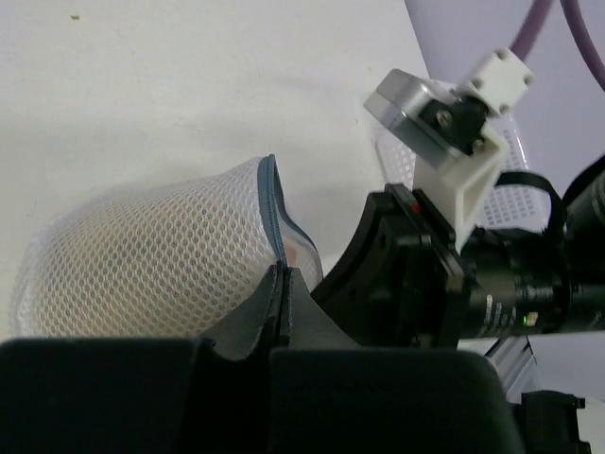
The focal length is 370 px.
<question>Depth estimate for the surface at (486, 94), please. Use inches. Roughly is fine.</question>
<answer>6</answer>
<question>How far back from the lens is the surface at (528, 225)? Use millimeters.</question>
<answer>662</answer>
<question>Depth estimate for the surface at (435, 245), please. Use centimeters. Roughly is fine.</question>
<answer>16</answer>
